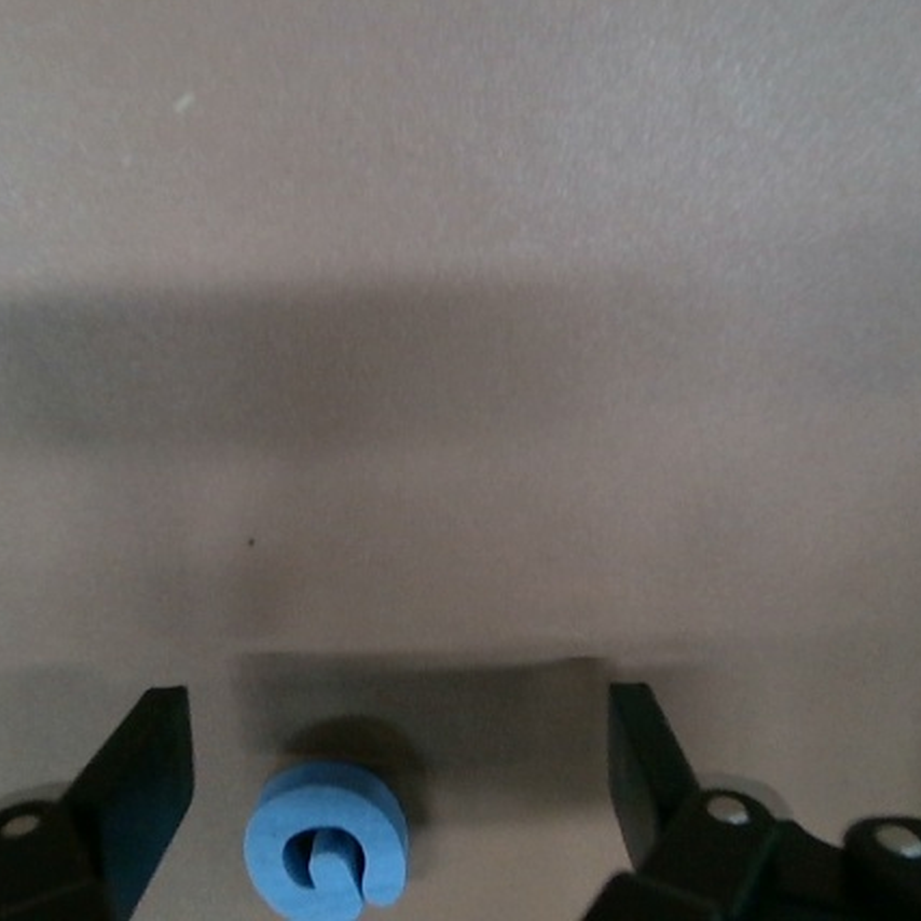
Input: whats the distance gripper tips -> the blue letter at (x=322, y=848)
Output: 1.2 in
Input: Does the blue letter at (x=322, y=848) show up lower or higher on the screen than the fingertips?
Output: lower
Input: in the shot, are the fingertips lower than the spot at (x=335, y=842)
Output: no
